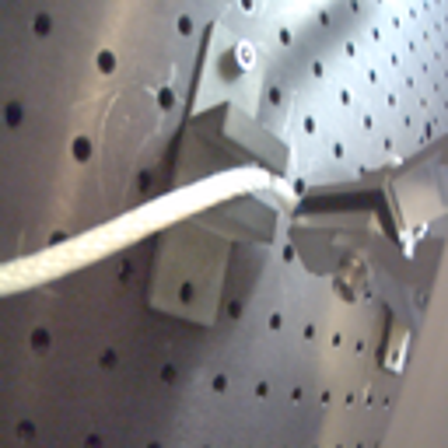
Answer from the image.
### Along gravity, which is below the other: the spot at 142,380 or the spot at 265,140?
spot at 142,380

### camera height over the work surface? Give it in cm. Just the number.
11.8

